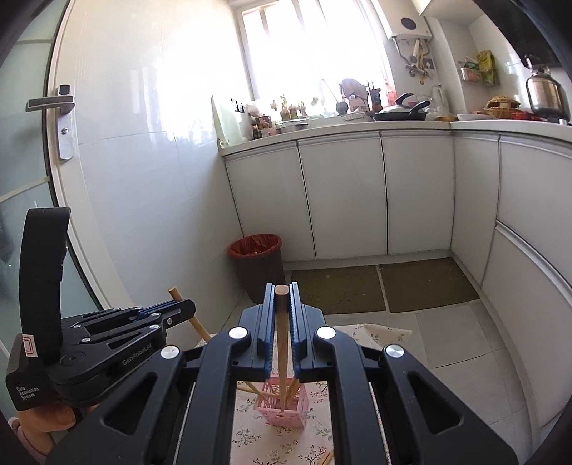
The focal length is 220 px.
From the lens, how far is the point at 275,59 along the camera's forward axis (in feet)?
4.434

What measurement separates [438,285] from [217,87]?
1618 millimetres

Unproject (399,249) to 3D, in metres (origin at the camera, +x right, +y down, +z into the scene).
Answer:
(0.645, 0.072, 1.096)

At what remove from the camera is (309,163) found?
40.14 inches

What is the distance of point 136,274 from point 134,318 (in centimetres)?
52.4

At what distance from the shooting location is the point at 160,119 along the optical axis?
2.141 ft

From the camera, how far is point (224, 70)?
109.4 cm

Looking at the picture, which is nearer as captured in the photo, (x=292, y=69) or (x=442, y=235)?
(x=442, y=235)

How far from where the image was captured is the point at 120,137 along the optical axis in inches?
19.31

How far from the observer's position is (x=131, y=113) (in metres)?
0.513

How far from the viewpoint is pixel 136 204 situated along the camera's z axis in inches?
22.64

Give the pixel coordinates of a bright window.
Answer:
(304, 47)

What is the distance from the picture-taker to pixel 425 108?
0.966 metres

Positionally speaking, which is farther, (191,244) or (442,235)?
(442,235)

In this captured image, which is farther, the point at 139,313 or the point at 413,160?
the point at 413,160

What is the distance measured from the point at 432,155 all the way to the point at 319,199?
2.068 ft

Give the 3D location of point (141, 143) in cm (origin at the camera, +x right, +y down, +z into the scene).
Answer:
(-47.1, -31.1, 58.1)

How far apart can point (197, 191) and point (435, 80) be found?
1.754m

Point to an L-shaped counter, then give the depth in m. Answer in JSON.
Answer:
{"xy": [357, 126], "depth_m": 0.879}
